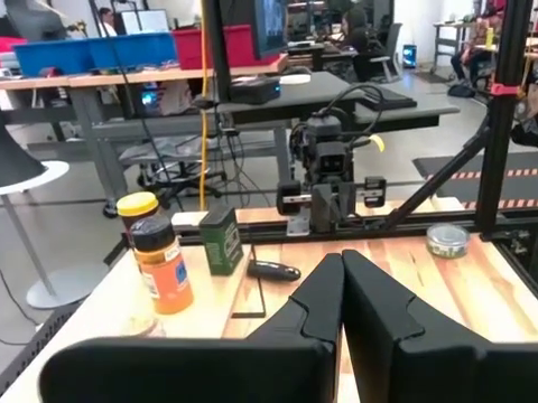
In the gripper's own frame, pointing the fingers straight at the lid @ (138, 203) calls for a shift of 23.6cm left and 10.1cm down.
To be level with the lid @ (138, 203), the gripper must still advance 34.3cm.
